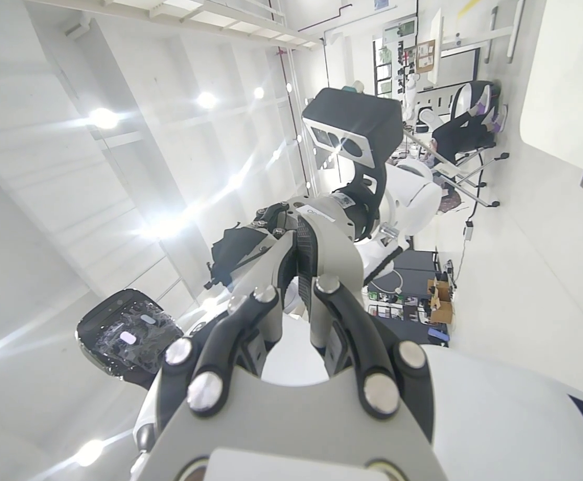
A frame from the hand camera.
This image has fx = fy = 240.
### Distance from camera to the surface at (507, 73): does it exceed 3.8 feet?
Yep.

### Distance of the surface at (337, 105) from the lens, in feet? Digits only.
0.5

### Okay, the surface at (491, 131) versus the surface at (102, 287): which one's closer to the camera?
surface at (491, 131)

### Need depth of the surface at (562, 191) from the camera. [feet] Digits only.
4.5

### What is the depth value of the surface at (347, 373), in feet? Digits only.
0.2

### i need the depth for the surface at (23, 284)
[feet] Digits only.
10.8

